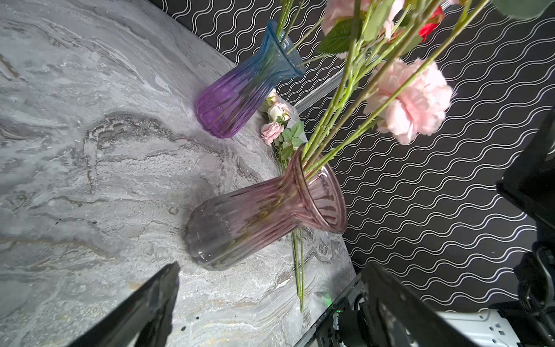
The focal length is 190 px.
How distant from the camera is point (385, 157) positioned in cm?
71.9

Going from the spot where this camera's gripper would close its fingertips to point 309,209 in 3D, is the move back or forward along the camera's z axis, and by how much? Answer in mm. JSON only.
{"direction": "forward", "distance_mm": 82}

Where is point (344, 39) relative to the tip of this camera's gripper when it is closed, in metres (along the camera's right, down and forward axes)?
(0.058, -0.146, 0.063)

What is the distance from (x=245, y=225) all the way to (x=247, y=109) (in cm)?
22.8

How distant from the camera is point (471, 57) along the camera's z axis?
601mm

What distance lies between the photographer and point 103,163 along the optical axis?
244 millimetres

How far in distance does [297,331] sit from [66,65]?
1.792ft

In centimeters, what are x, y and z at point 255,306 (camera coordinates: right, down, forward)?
(-3.0, 22.3, 32.5)

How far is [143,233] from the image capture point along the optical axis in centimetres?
24.7

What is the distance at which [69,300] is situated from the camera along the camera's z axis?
18.0 cm

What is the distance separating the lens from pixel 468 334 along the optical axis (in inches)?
14.84

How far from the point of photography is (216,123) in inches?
15.54

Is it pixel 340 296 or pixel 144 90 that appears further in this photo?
pixel 340 296

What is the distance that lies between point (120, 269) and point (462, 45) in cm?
99.7

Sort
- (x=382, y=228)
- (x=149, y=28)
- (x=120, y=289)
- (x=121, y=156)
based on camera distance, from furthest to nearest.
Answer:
(x=382, y=228) → (x=149, y=28) → (x=121, y=156) → (x=120, y=289)

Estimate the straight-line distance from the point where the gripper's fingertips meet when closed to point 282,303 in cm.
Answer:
34.1

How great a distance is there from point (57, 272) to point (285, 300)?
337 mm

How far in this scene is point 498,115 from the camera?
0.54 meters

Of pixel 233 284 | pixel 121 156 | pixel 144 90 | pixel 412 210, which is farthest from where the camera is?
pixel 412 210

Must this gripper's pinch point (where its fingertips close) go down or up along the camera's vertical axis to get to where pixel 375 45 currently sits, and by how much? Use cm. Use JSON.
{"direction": "up", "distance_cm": 15.1}

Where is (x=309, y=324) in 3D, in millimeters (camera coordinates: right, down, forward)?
(75, 313, 403)

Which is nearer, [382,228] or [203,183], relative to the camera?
[203,183]

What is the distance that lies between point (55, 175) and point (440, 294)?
872 millimetres

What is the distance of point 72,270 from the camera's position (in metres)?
0.19

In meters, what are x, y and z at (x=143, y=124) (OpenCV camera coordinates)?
(-0.207, -0.059, 0.307)

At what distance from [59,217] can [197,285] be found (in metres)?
0.17

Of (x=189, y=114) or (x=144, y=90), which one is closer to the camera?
(x=144, y=90)
